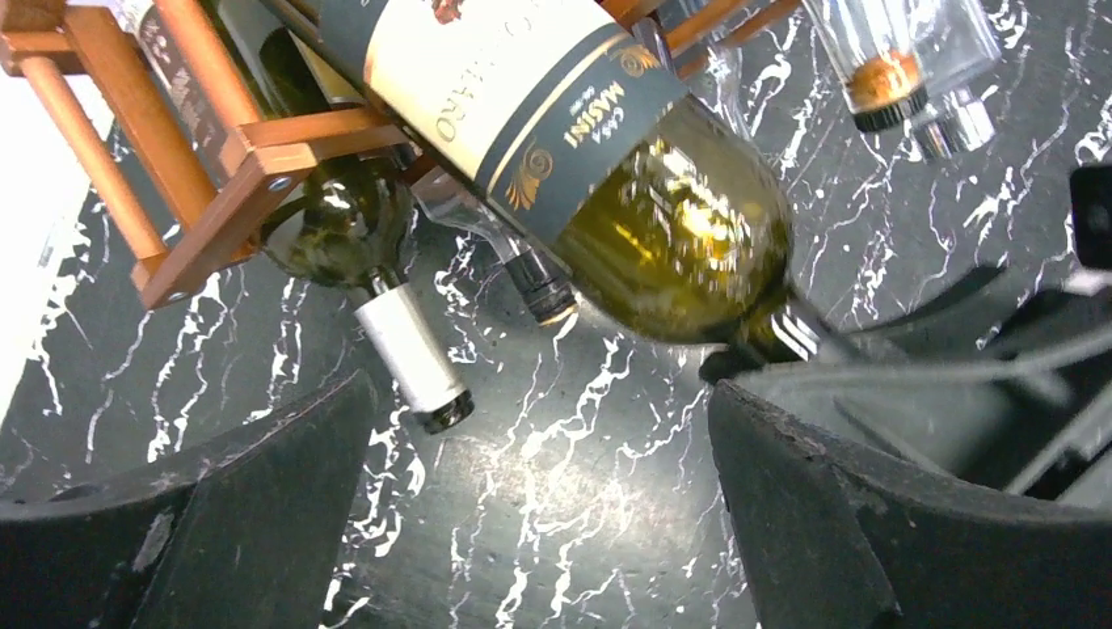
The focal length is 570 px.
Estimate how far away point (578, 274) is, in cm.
17.9
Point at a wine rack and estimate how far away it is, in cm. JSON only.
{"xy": [63, 39], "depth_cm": 24.0}
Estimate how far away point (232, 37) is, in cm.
22.6
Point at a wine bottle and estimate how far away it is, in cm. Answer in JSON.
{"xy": [519, 84], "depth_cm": 16.1}
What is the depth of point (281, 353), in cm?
40.6
